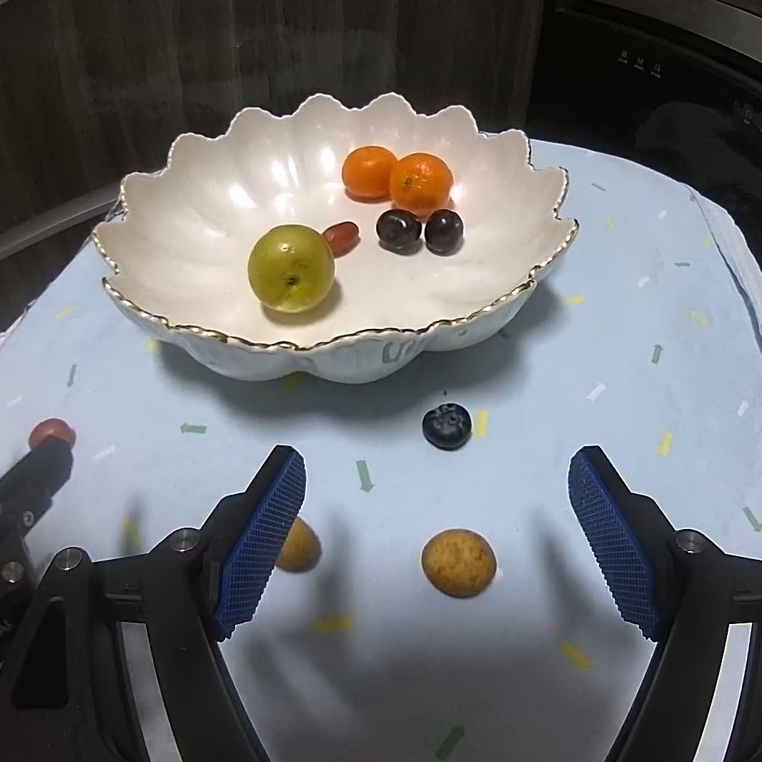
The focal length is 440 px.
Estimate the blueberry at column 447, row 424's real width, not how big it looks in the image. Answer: About 2.2 cm
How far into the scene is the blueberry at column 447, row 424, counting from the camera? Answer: About 19.4 cm
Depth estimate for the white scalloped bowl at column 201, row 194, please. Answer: About 28.6 cm
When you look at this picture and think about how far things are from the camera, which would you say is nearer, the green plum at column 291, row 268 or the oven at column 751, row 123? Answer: The green plum
